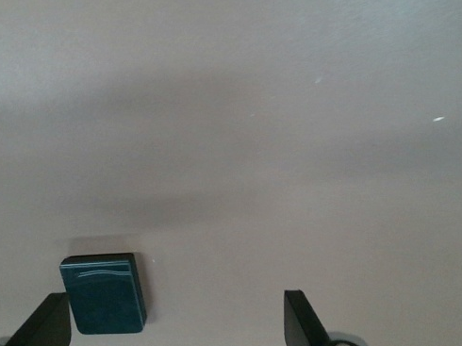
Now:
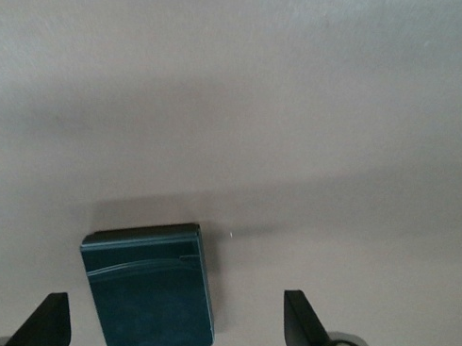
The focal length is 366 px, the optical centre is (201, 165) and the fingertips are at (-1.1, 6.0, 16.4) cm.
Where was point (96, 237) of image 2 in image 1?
[72, 259]
